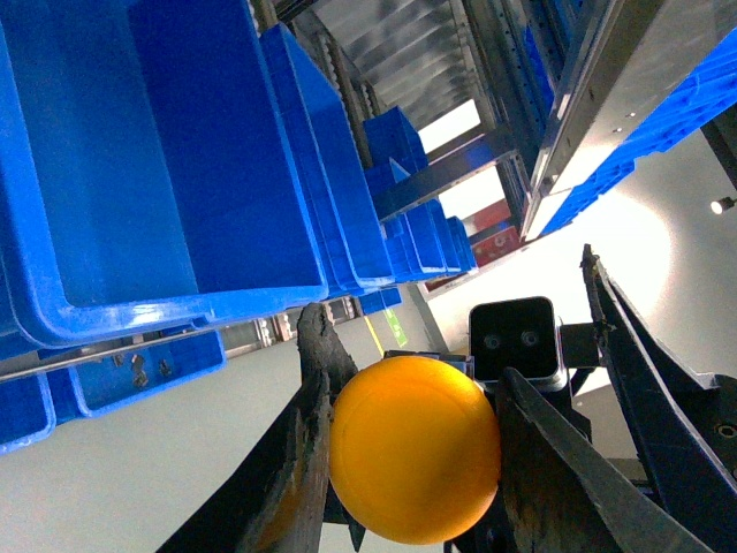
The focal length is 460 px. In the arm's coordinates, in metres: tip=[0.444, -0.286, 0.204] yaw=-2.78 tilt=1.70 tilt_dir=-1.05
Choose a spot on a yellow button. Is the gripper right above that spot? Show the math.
Yellow button: pixel (415, 451)
Where the gripper would land: (407, 377)
Error right in the image ≈ 0.006 m
Error up in the image ≈ -0.016 m
Image right, in the arm's axes = (cos(yaw), sin(yaw)) = (cos(-2.78), sin(-2.78)) = (-0.935, -0.354)
Image up, in the arm's axes = (-sin(yaw), cos(yaw)) = (0.354, -0.935)
Move = error right · image right + error up · image up = 0.006 · (-0.935, -0.354) + (-0.016) · (0.354, -0.935) = (-0.011, 0.013) m
Goal = tip + move = (0.444, -0.286) + (-0.011, 0.013) = (0.433, -0.273) m
Distance to move = √((-0.011)² + 0.013²) = 0.017 m
Lined up (within 0.02 m)? 0.017 < 0.02, so yes
